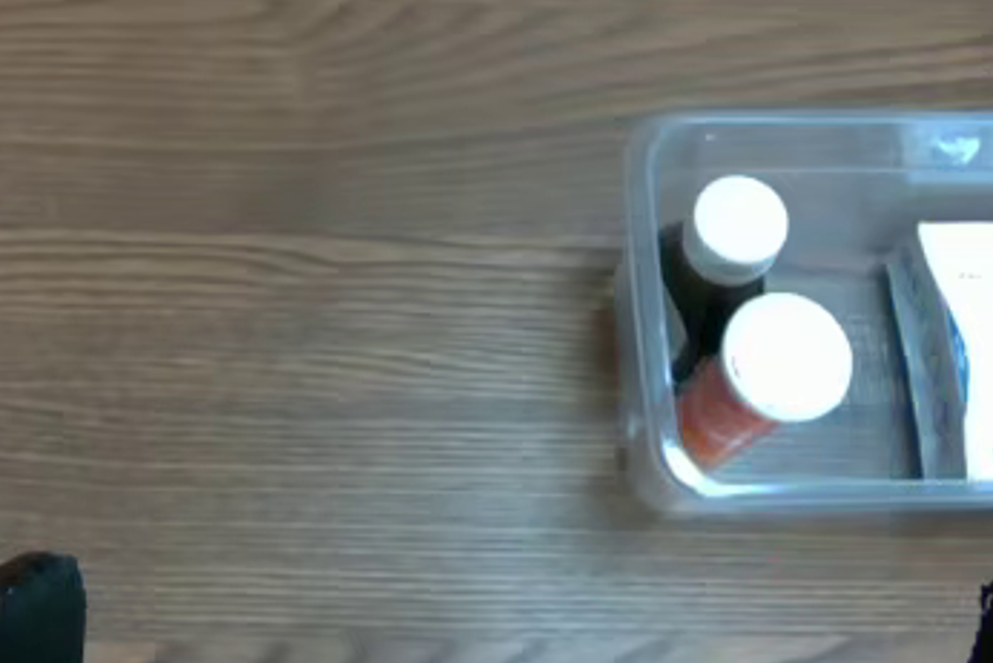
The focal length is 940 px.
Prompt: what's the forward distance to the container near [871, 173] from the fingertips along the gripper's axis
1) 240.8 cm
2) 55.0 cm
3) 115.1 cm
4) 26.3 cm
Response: 4)

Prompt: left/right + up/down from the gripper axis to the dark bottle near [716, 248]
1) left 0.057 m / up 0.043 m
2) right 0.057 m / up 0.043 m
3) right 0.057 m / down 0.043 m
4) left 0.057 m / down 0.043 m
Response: 3)

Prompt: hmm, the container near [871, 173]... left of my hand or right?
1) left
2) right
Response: 2)

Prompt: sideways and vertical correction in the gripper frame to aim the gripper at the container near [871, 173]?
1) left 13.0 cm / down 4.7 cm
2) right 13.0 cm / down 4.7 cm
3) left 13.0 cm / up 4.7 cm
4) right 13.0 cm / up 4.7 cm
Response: 2)

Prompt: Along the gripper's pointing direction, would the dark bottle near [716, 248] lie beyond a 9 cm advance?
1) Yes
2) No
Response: 1)

